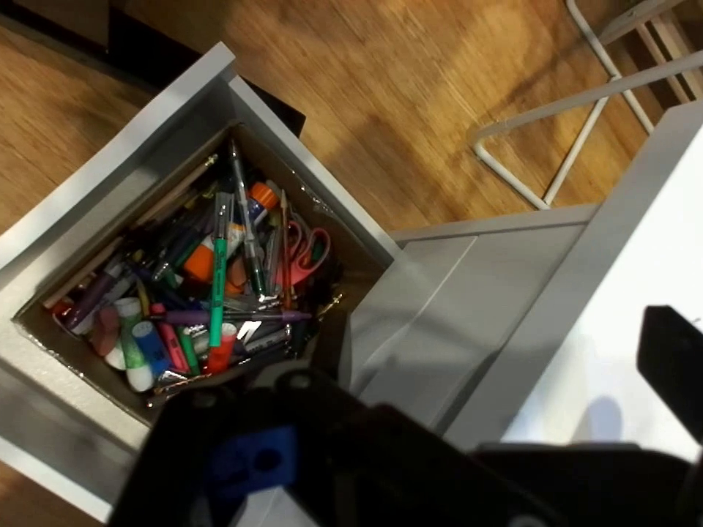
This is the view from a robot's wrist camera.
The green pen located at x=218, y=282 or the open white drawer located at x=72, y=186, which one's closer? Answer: the open white drawer
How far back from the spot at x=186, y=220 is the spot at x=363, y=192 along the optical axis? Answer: about 52.2 cm
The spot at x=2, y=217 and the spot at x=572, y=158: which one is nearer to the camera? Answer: the spot at x=2, y=217
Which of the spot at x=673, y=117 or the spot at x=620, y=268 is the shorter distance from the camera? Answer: the spot at x=620, y=268
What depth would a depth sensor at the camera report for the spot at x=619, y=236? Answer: about 25.2 cm
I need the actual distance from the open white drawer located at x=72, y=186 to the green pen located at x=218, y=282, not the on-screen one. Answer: about 12.9 cm
